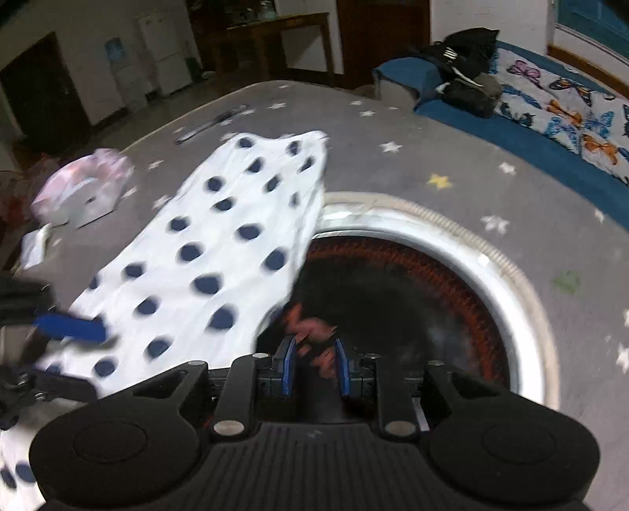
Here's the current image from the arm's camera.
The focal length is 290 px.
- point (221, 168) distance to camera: 29.9 cm.
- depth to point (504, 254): 21.0 cm.
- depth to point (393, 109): 39.6 cm.
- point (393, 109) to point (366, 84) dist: 235.0 cm.
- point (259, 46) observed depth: 166.2 cm.
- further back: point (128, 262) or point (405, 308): Point (128, 262).
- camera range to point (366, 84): 222.0 cm.
